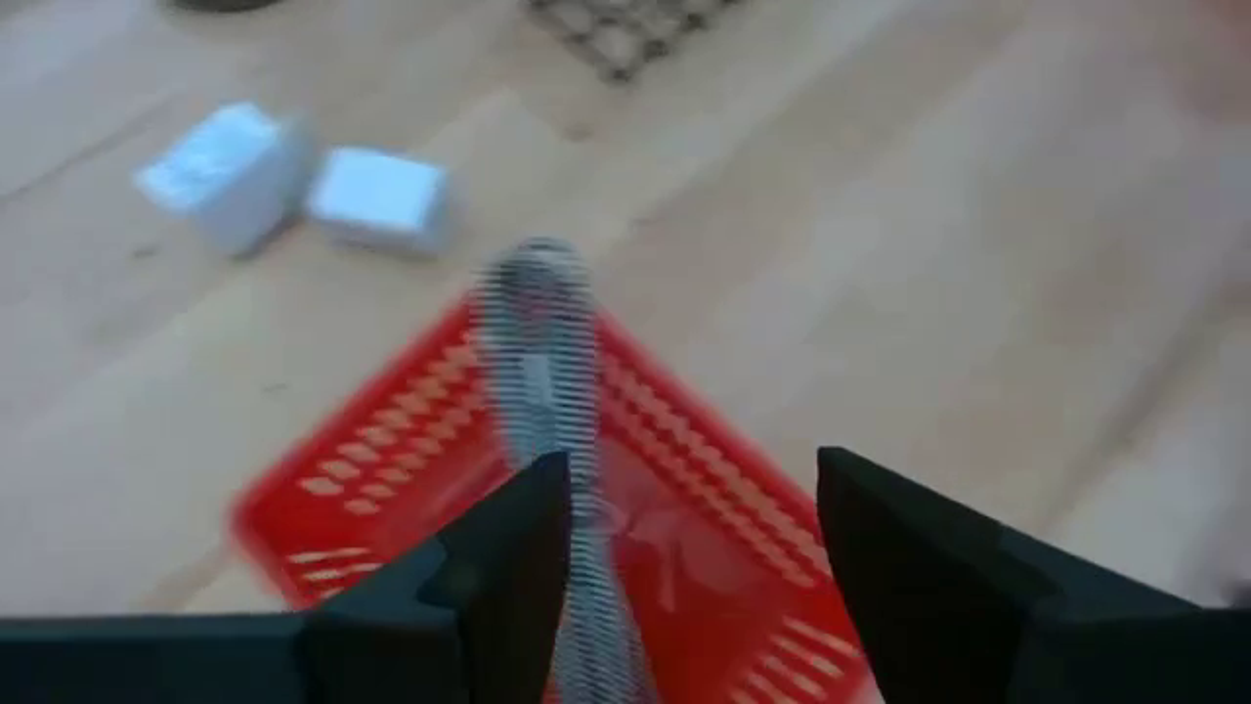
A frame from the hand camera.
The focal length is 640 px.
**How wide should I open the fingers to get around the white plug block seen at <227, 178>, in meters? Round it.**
Maybe 0.05 m.

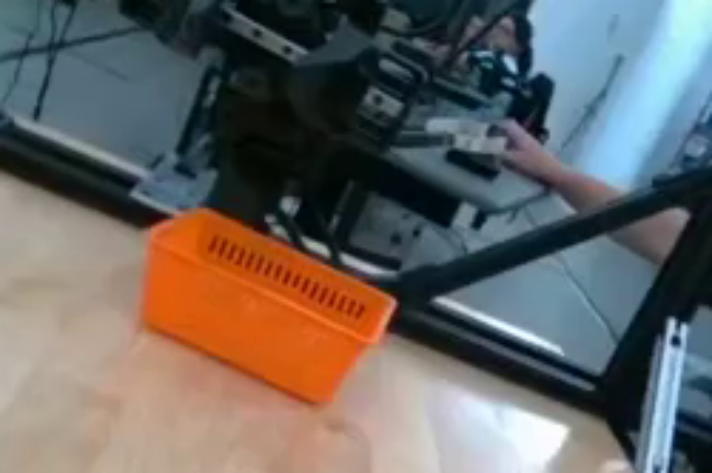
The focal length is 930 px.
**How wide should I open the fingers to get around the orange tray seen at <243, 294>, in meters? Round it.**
Maybe 0.13 m.

